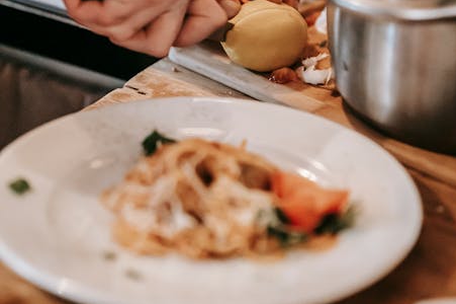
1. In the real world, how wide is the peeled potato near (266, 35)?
Approx. 0.07m
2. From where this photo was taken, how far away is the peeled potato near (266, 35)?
Approx. 1.32m
